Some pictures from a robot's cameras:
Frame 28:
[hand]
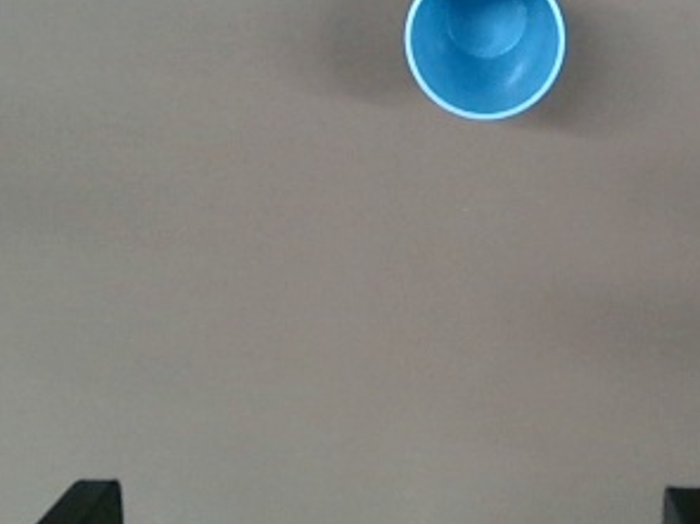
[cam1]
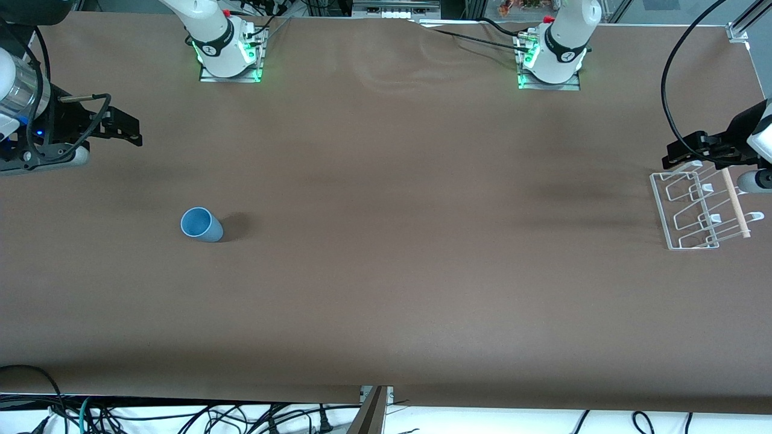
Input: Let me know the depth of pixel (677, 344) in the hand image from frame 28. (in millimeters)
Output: approx. 583 millimetres
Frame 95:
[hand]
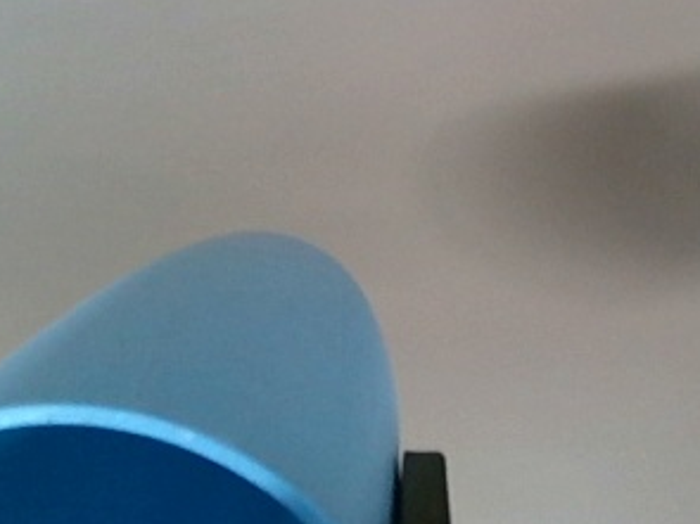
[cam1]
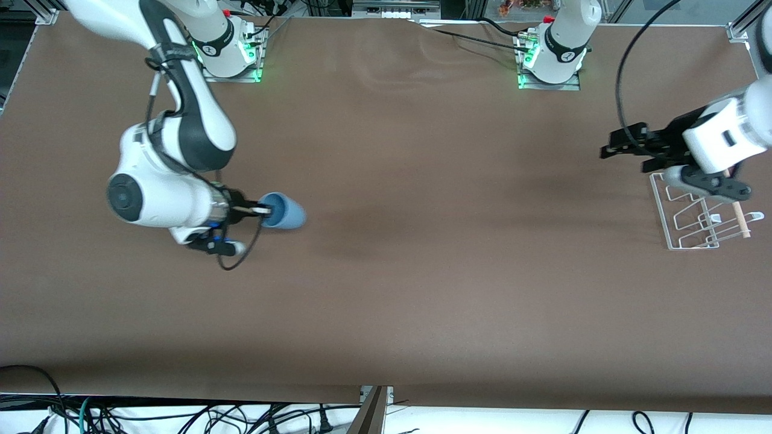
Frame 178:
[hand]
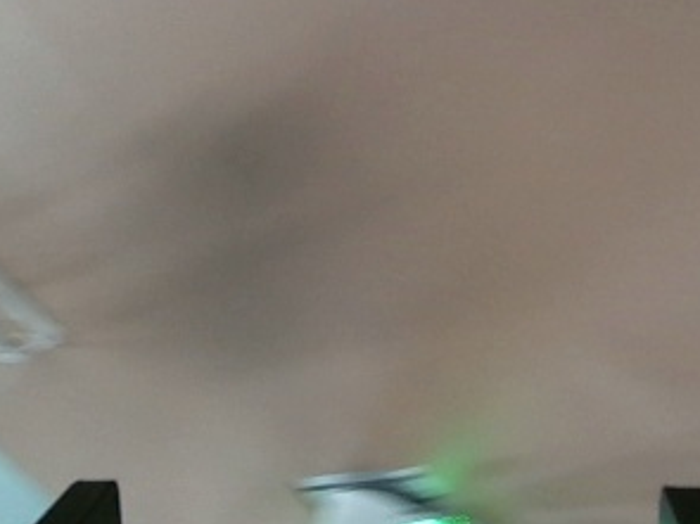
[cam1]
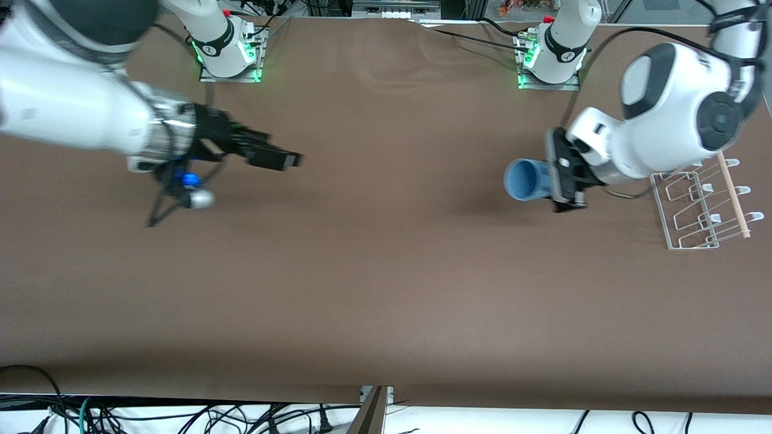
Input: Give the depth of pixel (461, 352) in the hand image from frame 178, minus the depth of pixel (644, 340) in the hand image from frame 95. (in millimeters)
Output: 533 millimetres
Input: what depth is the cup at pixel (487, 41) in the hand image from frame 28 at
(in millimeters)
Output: approx. 526 millimetres
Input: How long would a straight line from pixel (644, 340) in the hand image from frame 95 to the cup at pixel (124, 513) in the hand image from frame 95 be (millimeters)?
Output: approx. 204 millimetres
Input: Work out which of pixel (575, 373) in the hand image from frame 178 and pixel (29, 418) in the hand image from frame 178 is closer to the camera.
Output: pixel (575, 373) in the hand image from frame 178
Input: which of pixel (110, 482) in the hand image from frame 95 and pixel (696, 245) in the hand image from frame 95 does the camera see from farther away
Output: pixel (696, 245) in the hand image from frame 95
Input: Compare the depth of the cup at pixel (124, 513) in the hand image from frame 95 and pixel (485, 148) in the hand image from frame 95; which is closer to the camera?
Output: the cup at pixel (124, 513) in the hand image from frame 95
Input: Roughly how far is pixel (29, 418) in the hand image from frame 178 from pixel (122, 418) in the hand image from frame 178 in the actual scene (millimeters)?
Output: approx. 208 millimetres
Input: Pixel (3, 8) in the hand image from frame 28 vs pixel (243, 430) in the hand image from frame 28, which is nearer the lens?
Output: pixel (3, 8) in the hand image from frame 28
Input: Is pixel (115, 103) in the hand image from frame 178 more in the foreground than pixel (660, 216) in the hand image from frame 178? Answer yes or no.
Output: no
